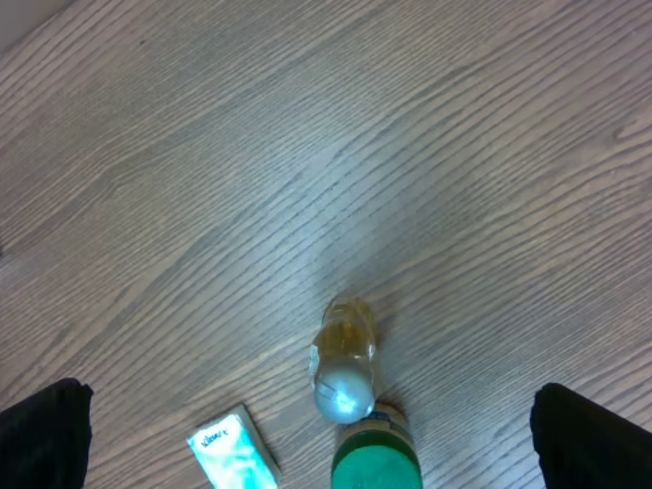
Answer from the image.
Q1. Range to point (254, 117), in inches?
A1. It's 15.5 inches away.

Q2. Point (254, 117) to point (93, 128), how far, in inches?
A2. Around 6.0 inches, point to point.

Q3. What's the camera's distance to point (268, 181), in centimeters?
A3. Somewhere near 39.5 centimeters.

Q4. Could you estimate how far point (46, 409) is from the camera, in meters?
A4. I'd say 0.078 meters.

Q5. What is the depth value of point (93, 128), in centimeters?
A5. I'd estimate 40.5 centimeters.

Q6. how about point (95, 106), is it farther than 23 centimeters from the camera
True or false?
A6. true

